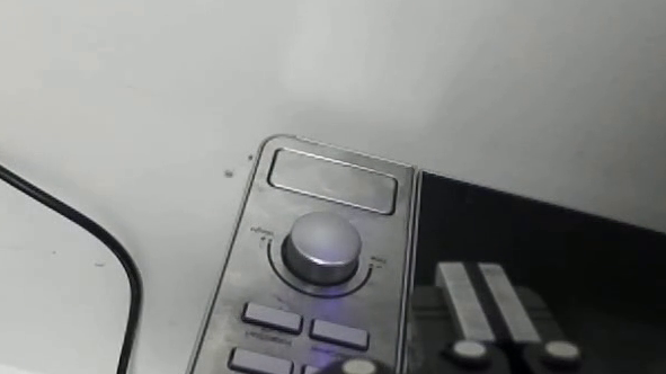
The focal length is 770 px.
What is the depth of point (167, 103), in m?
0.39
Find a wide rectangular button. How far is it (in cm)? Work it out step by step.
Location: (328, 331)
Edge pixels: (311, 328), (368, 341)
Size in the image = √((368 - 311)² + (341 - 328)²) = 58 px
Actual size ≈ 2.3 cm
Depth = focal length · actual size / size in the image = 770 · 2.3 / 58 = 30.5 cm
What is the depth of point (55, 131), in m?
0.41
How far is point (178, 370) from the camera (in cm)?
56.4
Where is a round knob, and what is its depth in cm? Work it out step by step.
Location: (318, 249)
Edge pixels: (284, 242), (359, 254)
Size in the image = √((359 - 284)² + (254 - 242)²) = 76 px
Actual size ≈ 3.1 cm
Depth = focal length · actual size / size in the image = 770 · 3.1 / 76 = 31.4 cm
